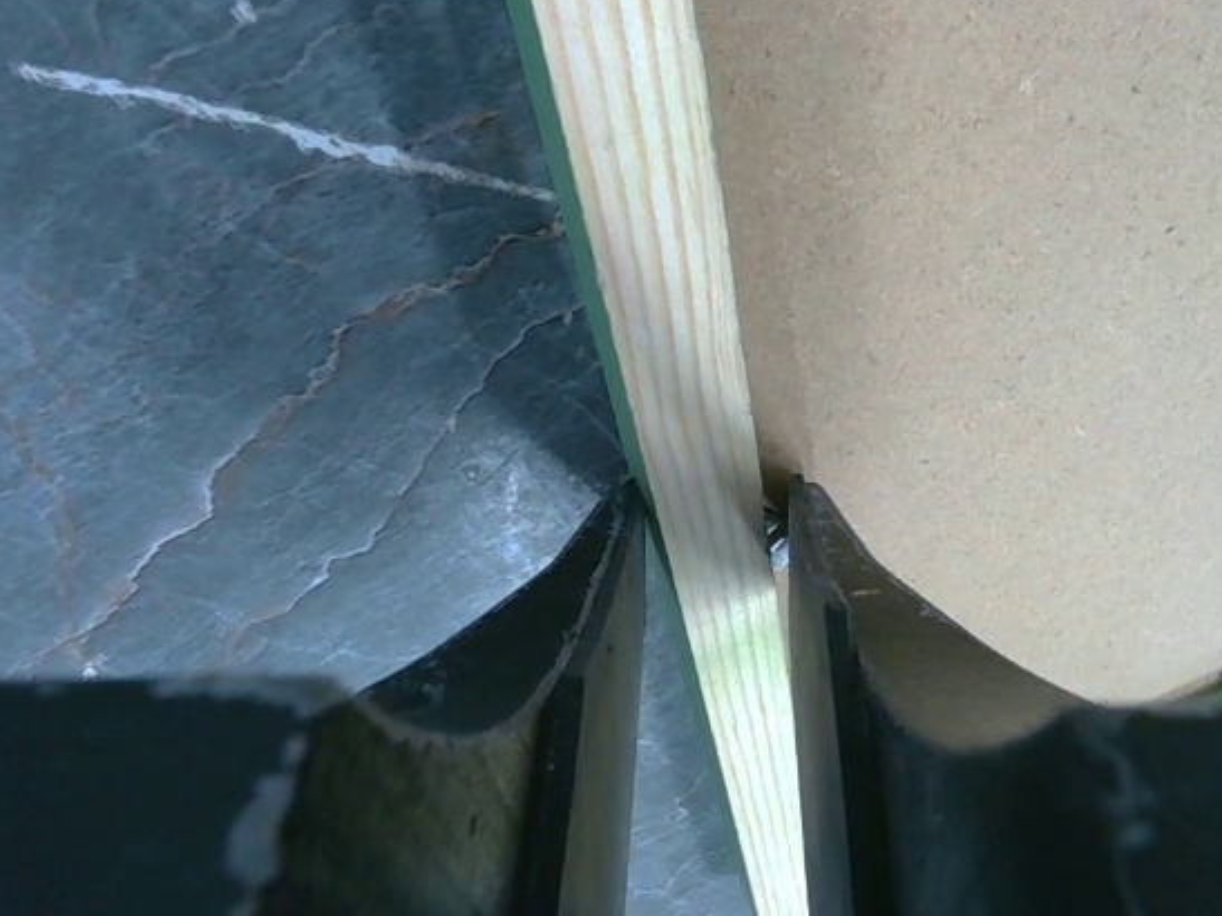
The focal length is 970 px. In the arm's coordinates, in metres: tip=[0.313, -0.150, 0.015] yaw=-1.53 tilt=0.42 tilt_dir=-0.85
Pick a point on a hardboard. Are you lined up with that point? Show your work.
Hardboard: pixel (1191, 112)
Where the gripper would land: (717, 503)
Error right in the image ≈ 0.075 m
Error up in the image ≈ 0.052 m
Image right, in the arm's axes = (cos(yaw), sin(yaw)) = (cos(-1.53), sin(-1.53)) = (0.041, -0.999)
Image up, in the arm's axes = (-sin(yaw), cos(yaw)) = (0.999, 0.041)
Move = error right × image right + error up × image up = 0.075 × (0.041, -0.999) + 0.052 × (0.999, 0.041) = (0.055, -0.073) m
Target = tip + move = (0.313, -0.150) + (0.055, -0.073) = (0.368, -0.223) m
Distance to move = √(0.055² + (-0.073)²) = 0.091 m
Lined up (within 0.02 m)? 0.091 ≥ 0.02, so no
